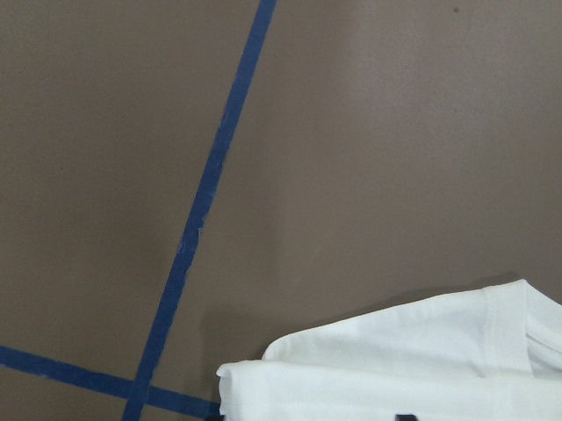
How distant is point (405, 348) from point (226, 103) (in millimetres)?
177

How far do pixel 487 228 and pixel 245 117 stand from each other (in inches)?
6.48

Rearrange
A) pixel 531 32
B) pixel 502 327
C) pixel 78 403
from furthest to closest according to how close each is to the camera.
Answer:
pixel 531 32
pixel 502 327
pixel 78 403

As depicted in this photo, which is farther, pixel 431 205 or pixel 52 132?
pixel 431 205

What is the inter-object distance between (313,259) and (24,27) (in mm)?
214

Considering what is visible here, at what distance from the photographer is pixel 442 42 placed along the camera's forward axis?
0.873 ft

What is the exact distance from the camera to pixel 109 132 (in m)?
0.232

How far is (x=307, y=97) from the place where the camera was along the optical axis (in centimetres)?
24.9

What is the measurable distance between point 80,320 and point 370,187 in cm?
18.0

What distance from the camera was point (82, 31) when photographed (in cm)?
23.8

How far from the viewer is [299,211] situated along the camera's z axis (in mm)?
240

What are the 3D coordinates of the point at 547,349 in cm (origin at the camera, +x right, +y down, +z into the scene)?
(16.1, 8.3, 24.6)

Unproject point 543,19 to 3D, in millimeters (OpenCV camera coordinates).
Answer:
(180, -133, 279)

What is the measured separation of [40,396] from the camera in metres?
0.212

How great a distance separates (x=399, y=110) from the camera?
0.839 feet

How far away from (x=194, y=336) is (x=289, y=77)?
0.531 feet

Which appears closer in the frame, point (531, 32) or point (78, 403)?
point (78, 403)

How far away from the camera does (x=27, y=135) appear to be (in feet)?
0.743

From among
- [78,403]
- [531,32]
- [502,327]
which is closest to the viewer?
[78,403]

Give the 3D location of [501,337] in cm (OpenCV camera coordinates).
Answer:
(13.0, 7.4, 24.1)

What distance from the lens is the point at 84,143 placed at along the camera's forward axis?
23.0cm

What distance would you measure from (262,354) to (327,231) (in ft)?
0.258
